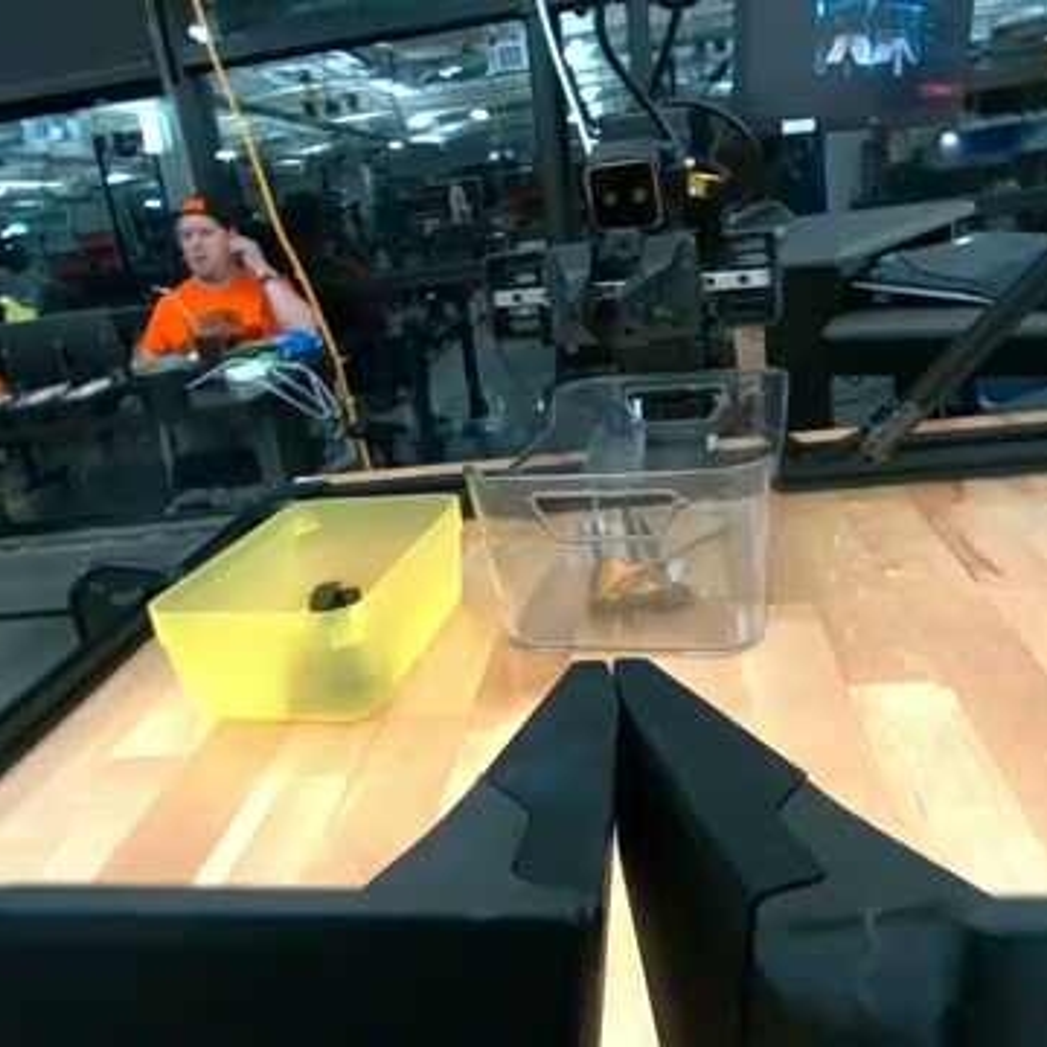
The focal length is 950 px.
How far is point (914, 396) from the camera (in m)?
0.701
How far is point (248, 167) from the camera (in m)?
3.366
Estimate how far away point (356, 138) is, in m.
3.412
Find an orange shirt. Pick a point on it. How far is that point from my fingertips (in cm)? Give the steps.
Where the fingertips would meet: at (604, 698), depth ≈ 11.0 cm
Orange shirt: at (207, 318), depth ≈ 271.5 cm
Ahead = object depth - fingertip depth = 271.5 - 11.0 = 260.5 cm
Right of the fingertips ≈ -90.3 cm
Down from the fingertips ≈ -64.0 cm
Straight-line distance = √(ahead² + right² + down²) = √(260.5² + (-90.3)² + (-64.0)²) = 283.0 cm
